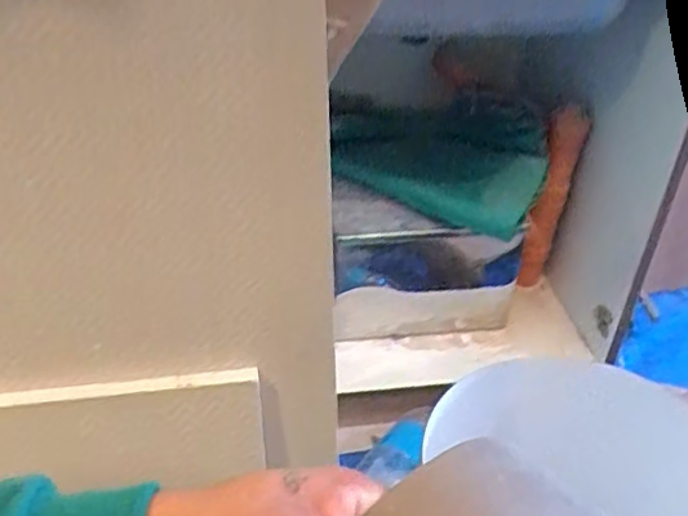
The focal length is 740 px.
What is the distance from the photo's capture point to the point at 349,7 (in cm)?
43.2

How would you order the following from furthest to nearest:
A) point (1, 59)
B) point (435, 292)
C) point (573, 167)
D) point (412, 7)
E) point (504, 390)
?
point (435, 292)
point (573, 167)
point (412, 7)
point (504, 390)
point (1, 59)

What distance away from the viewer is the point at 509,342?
137.6 cm

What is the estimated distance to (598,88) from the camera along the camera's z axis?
122.5 centimetres

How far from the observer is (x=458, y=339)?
1.369 metres

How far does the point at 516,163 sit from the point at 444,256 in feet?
0.679

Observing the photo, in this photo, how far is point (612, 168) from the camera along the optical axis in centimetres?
126.2

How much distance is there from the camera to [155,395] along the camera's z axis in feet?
1.590

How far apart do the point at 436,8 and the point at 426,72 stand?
0.150 meters

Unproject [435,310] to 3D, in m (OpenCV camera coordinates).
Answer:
(0.175, 0.100, 1.411)

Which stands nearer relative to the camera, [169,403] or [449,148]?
[169,403]

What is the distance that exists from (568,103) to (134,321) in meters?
0.981

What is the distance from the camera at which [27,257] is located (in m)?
0.472

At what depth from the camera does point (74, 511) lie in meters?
0.285

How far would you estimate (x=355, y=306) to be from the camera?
1368mm

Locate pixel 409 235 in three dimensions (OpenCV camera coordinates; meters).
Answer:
(0.113, -0.039, 1.264)

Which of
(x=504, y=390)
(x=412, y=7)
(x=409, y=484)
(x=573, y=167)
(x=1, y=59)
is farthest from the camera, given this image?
(x=573, y=167)

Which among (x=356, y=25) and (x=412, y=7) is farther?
(x=412, y=7)

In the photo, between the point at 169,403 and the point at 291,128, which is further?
the point at 169,403

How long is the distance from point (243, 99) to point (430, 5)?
34.68 inches

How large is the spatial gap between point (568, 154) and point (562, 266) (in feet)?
0.761

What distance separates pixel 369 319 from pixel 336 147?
1.117 ft

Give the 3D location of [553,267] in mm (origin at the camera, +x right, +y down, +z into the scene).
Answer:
(405, 19, 1427)
